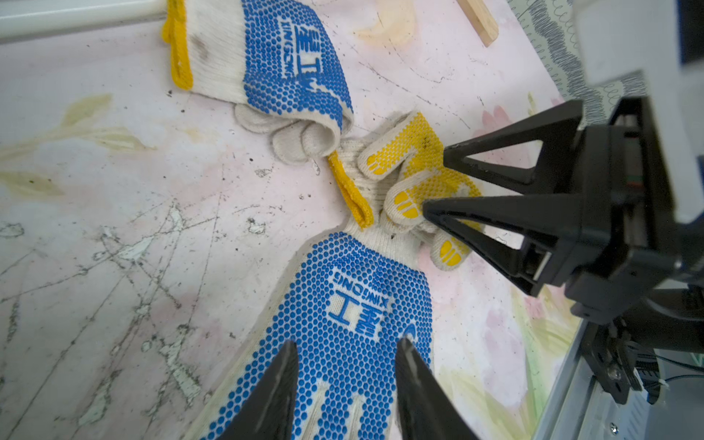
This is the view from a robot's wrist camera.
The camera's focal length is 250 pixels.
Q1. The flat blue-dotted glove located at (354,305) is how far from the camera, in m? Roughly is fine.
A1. It's about 0.18 m away.

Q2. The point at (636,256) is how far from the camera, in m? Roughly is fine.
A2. It's about 0.10 m away.

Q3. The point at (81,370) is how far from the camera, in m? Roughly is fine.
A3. It's about 0.12 m away.

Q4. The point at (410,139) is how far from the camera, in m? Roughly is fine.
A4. It's about 0.22 m away.

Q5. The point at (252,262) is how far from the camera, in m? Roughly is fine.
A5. It's about 0.16 m away.

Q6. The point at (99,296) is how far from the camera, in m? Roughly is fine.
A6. It's about 0.12 m away.

